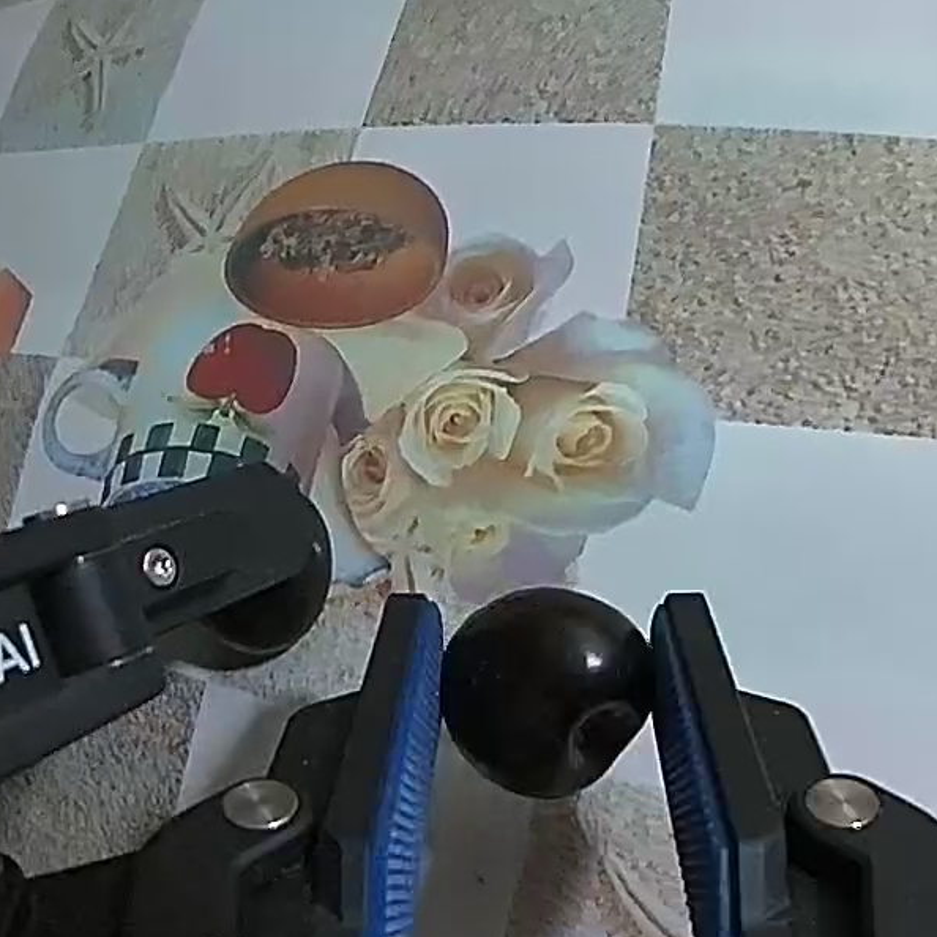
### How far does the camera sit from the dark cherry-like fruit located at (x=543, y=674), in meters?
about 0.115 meters

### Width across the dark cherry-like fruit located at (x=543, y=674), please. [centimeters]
about 2.6 centimeters

